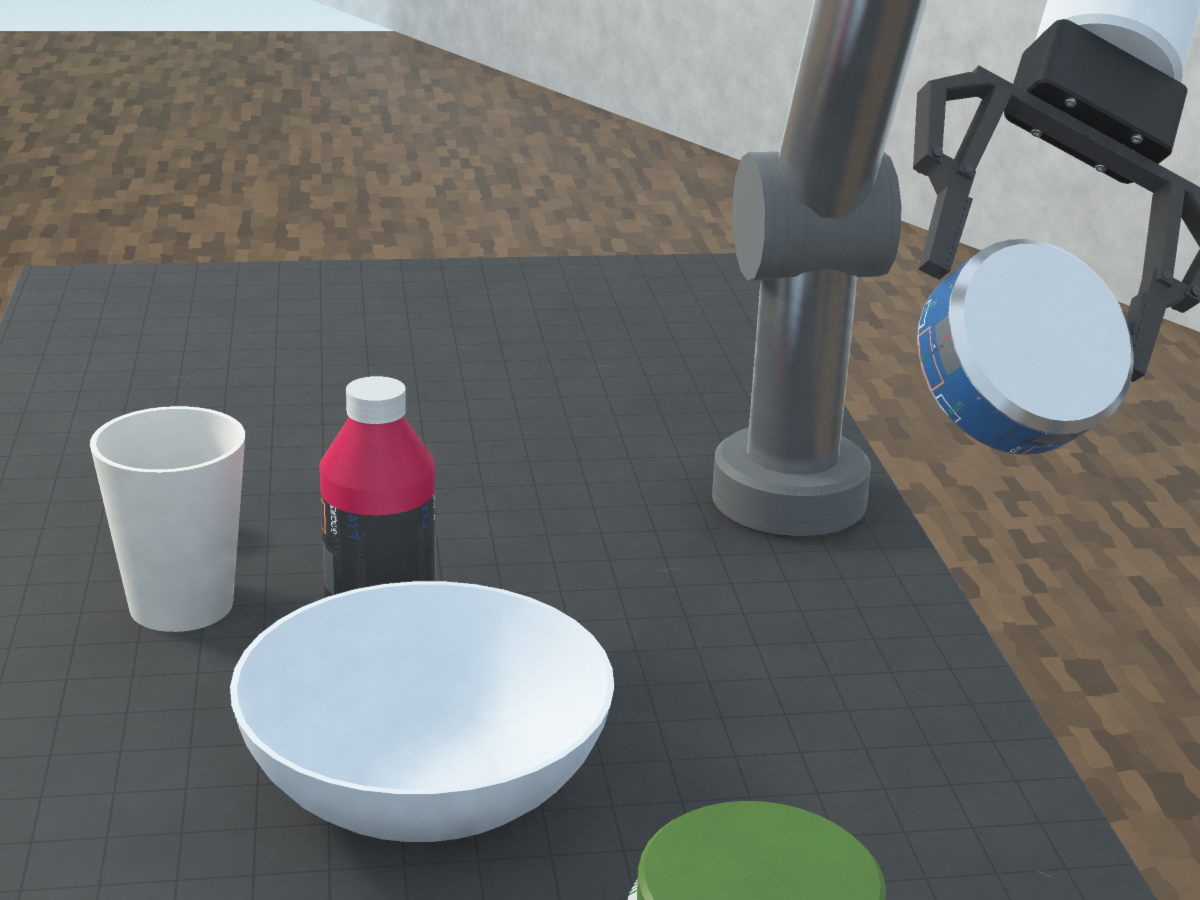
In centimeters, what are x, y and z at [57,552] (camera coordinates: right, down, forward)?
(-31.4, 5.9, 103.8)

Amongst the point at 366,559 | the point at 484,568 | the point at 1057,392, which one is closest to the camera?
the point at 1057,392

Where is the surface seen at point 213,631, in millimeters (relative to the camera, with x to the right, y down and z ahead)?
(-208, 98, 968)

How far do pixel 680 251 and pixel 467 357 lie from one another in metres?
2.28

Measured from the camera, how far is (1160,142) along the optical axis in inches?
30.56

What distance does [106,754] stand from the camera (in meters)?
0.86

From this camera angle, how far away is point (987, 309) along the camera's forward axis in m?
0.72

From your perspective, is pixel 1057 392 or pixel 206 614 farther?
pixel 206 614

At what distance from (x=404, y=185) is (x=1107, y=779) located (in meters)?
2.30

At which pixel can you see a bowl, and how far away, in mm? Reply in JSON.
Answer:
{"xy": [422, 707], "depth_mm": 895}

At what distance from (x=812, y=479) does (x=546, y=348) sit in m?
0.32

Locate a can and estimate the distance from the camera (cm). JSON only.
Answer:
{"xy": [1025, 347], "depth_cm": 71.7}

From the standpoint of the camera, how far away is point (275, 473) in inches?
44.77

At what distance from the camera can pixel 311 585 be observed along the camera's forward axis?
1015mm

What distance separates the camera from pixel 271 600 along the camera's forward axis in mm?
998

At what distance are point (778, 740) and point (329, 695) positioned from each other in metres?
0.22

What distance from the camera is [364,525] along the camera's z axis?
3.008 feet

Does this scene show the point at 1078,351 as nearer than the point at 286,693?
Yes

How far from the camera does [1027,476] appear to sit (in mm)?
2711
